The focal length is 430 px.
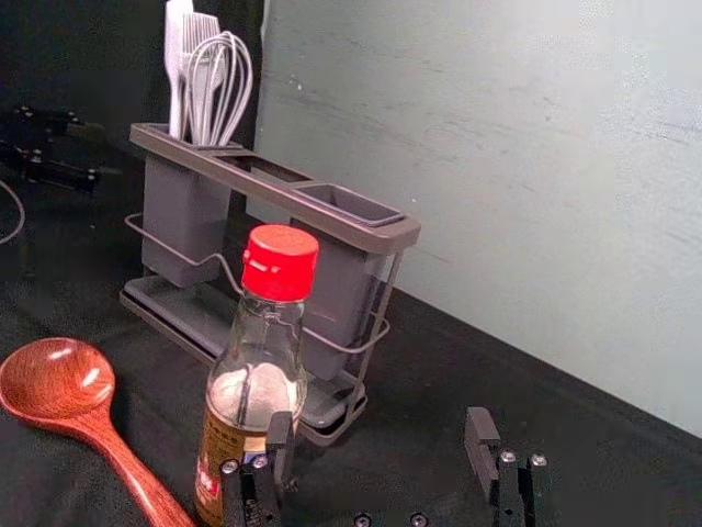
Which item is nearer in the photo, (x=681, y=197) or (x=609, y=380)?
(x=681, y=197)

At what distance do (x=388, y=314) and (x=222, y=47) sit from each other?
0.321 m

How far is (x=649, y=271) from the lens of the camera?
0.671m

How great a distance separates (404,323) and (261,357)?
12.88 inches

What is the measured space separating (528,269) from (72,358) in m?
0.697

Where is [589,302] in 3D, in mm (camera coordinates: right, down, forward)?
(406, 65, 728)

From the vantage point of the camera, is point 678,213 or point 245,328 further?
point 678,213

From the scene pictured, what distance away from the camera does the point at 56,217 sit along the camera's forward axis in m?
0.502

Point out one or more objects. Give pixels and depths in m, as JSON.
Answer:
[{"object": "bottle", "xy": [255, 379], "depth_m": 0.184}]

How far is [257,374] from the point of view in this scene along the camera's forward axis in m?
0.184

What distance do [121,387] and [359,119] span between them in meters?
0.697

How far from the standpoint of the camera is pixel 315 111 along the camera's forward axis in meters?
0.910

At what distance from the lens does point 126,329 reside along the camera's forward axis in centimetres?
36.1

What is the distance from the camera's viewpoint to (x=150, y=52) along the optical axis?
0.819 m

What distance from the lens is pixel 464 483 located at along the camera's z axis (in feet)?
1.015

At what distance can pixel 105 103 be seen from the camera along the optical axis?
2.673 ft

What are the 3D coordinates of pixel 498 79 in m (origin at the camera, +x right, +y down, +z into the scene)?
(0.247, -0.308, 0.716)

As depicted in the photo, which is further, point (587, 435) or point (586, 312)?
point (586, 312)
